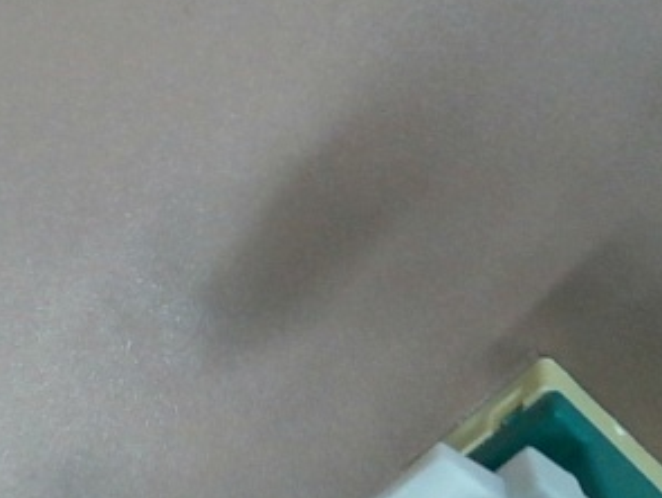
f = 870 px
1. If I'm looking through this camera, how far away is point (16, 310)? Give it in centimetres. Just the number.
21.1
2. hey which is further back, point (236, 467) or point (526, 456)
point (236, 467)
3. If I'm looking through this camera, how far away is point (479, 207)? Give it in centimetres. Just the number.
18.2
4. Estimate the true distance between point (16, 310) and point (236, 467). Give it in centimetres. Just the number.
6.7
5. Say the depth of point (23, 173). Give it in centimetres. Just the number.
20.0
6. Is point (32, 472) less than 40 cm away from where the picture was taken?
yes
